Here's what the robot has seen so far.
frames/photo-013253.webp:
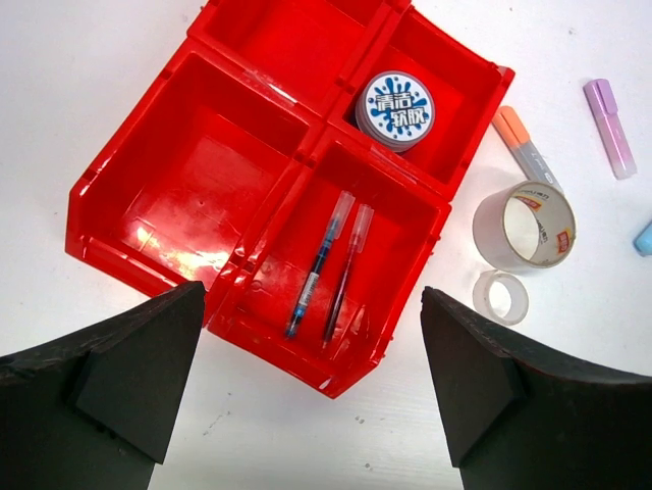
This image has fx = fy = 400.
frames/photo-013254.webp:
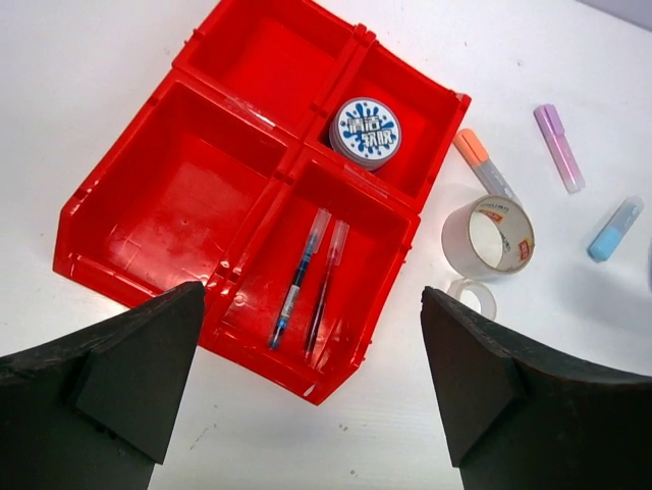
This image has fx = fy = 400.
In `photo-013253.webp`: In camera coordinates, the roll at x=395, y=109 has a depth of 12.7 inches.
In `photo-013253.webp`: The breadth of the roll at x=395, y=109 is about 2.4 inches.
